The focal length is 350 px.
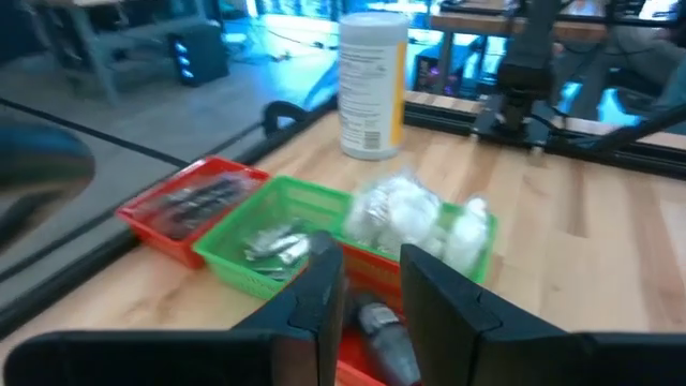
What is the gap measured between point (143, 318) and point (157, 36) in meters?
3.71

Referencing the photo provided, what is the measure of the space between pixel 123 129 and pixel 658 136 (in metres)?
3.15

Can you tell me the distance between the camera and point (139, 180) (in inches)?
83.24

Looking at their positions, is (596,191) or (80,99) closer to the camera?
(596,191)

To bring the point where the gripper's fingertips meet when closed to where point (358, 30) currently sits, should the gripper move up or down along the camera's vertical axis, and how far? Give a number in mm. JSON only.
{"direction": "up", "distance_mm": 249}

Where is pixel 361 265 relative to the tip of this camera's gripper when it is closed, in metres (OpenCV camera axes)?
(0.007, 0.050, 0.238)

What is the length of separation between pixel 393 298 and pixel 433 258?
0.876ft

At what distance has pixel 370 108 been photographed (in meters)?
0.54

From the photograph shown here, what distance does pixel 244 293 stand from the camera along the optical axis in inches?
14.49

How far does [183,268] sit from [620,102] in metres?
2.44

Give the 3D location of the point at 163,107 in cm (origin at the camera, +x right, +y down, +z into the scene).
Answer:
(-161.1, -78.5, 305.8)

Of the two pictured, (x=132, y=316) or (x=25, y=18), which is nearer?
(x=132, y=316)

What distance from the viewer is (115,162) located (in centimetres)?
230.2

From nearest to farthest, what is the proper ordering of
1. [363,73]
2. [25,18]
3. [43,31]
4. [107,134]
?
[363,73], [107,134], [43,31], [25,18]

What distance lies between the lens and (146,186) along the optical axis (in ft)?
6.79

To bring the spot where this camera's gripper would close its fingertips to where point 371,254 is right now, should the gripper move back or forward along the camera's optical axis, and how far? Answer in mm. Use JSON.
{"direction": "forward", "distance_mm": 226}

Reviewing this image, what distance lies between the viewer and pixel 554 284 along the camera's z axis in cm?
37.3

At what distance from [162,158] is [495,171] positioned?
230.4 cm

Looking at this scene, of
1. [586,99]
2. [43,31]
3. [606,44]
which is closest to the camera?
[606,44]

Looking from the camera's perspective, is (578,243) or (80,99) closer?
(578,243)

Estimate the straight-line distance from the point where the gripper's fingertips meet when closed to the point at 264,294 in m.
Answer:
0.26

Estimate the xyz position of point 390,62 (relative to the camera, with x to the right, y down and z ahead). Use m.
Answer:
(0.066, -0.193, 0.500)

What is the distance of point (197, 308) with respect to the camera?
354mm

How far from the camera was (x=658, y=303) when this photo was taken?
1.151 ft

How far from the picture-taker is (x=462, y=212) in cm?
35.3

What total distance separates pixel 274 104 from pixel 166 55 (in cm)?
388.6

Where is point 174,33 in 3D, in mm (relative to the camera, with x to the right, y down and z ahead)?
(-1635, -1554, 3290)
